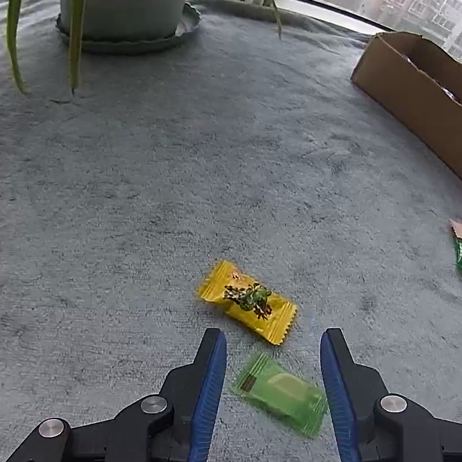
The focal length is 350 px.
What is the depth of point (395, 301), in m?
0.209
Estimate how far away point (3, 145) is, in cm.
17.3
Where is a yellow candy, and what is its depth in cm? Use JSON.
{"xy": [272, 318], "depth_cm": 17.3}
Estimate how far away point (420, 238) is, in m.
0.249
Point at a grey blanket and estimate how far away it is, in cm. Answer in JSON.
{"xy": [17, 264], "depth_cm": 14.4}
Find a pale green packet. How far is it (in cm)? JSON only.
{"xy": [262, 382], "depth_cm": 15.6}
